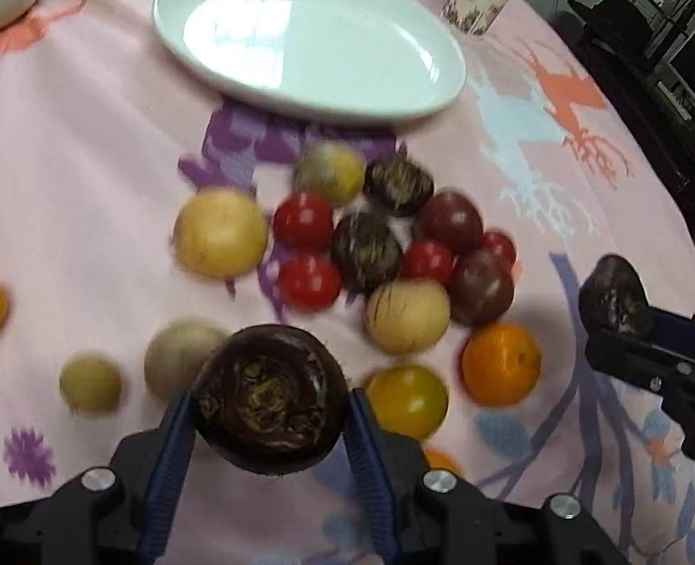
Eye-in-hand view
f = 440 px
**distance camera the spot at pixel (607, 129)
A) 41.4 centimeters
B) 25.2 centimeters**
A

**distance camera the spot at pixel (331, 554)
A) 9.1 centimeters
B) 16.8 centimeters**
B

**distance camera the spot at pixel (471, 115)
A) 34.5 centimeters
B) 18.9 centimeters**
A

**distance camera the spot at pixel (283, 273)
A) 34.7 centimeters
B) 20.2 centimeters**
B

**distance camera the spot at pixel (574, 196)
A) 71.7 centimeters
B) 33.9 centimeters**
B

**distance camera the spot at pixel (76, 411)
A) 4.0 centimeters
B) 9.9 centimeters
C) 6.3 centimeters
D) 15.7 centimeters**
D

